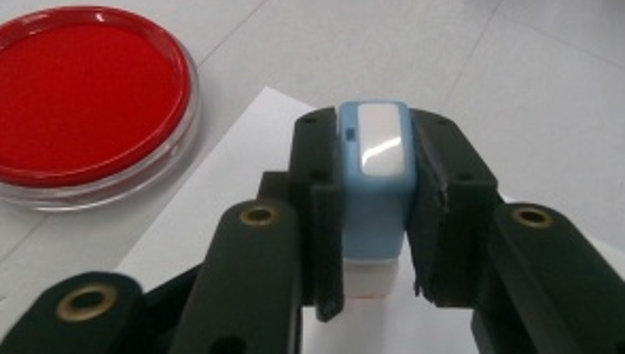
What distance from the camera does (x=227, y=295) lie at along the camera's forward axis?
61mm

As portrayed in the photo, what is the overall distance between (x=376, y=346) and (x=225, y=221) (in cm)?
7.6

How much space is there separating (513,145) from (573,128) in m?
0.030

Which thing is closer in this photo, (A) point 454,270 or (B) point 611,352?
(B) point 611,352

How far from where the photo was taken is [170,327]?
0.242ft

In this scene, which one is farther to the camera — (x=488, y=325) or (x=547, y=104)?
(x=547, y=104)

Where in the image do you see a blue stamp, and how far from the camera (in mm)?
(373, 179), 96 mm

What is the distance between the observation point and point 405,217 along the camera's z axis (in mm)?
101

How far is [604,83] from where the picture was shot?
0.651ft

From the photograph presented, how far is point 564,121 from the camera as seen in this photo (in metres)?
0.184

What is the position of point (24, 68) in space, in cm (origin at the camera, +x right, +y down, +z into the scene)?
(-9.7, -3.6, 16.1)

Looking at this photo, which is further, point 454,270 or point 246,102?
point 246,102

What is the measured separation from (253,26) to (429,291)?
14.7cm

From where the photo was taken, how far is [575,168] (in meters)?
0.171

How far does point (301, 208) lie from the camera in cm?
8.5

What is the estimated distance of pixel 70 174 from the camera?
138 millimetres

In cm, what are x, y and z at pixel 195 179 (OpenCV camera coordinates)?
(-3.9, 0.1, 15.7)

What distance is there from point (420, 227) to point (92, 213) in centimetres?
10.7
